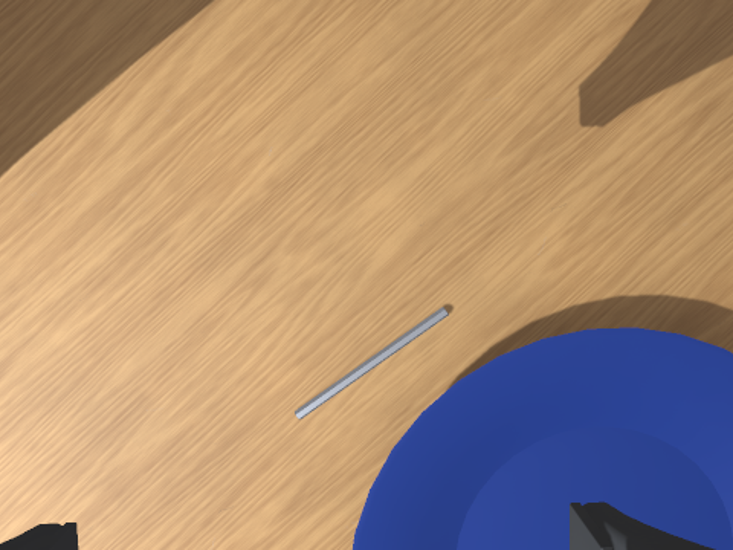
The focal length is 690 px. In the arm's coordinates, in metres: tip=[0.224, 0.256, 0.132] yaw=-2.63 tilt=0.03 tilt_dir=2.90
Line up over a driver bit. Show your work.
Driver bit: pixel (371, 362)
Where the gripper would land: (341, 353)
Offset right in the image: about 0.014 m
Offset up in the image: about -0.003 m
Image right, in the arm's axes = (cos(yaw), sin(yaw)) = (cos(-2.63), sin(-2.63)) = (-0.872, -0.490)
Image up, in the arm's axes = (-sin(yaw), cos(yaw)) = (0.490, -0.872)
Move = offset right * image right + offset up * image up = 0.014 * (-0.872, -0.490) + (-0.003) * (0.490, -0.872) = (-0.014, -0.004) m
Target = tip + move = (0.224, 0.256) + (-0.014, -0.004) = (0.210, 0.252) m
Distance to move = sqrt((-0.014)^2 + (-0.004)^2) = 0.015 m
Already lined up (within 0.02 m)? 0.015 < 0.02, so yes
